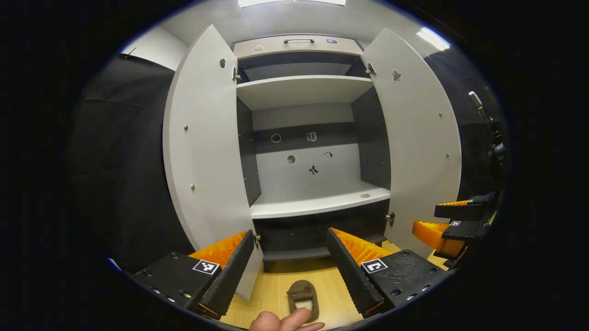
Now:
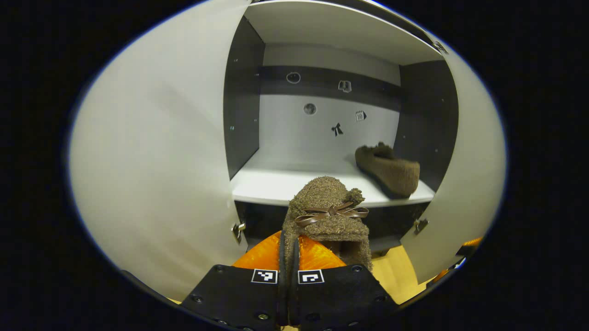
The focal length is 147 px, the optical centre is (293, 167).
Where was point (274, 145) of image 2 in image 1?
[272, 188]
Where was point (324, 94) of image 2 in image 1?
[298, 146]
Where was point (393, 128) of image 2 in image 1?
[356, 157]
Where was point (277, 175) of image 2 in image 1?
[278, 204]
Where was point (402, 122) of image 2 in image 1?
[361, 150]
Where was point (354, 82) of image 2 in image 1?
[317, 131]
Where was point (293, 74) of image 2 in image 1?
[275, 135]
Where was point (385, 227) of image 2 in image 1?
[370, 229]
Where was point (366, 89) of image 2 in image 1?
[327, 135]
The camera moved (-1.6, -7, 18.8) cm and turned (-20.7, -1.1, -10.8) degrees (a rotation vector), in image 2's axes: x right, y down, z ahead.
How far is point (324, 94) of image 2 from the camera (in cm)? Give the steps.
Match in image 1: (298, 146)
Lens distortion: too large to triangulate
Depth ~ 38.4 cm
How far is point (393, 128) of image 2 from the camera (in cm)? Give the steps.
Match in image 1: (356, 157)
Lens distortion: too large to triangulate
Depth ~ 41.8 cm
